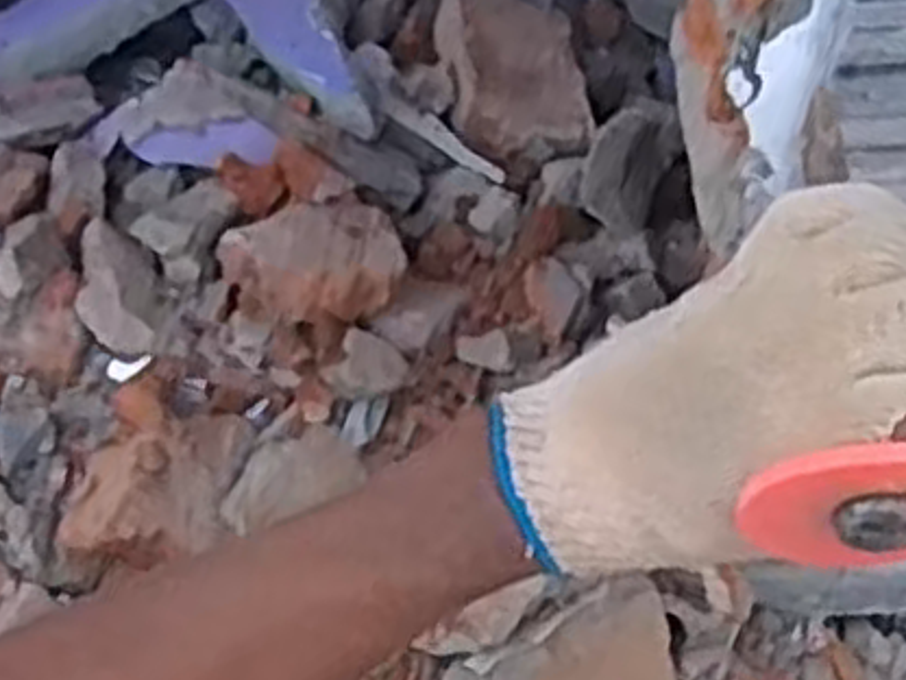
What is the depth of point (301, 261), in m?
0.815
